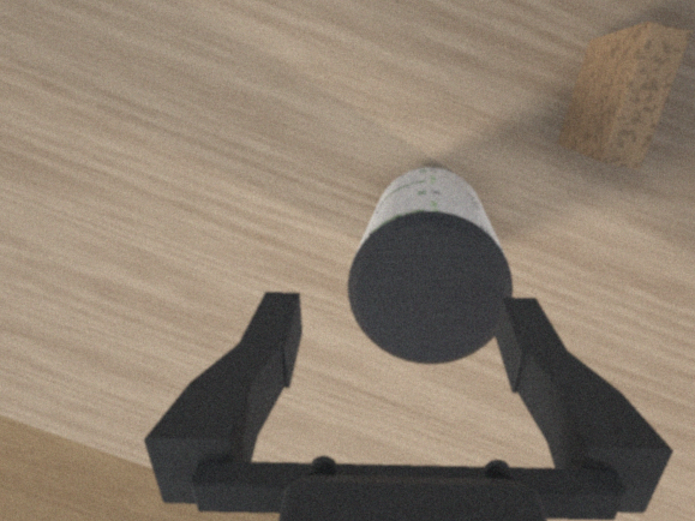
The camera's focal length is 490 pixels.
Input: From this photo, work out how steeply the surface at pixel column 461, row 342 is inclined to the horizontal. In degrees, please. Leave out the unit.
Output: 0
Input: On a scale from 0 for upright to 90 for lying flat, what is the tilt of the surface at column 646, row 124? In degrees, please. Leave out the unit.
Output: 90
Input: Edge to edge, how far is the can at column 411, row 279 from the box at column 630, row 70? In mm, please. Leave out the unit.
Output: 54
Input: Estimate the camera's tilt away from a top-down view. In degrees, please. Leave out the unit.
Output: 21
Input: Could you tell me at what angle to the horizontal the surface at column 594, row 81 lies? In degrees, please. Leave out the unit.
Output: 90
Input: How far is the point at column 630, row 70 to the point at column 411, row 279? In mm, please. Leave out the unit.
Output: 127
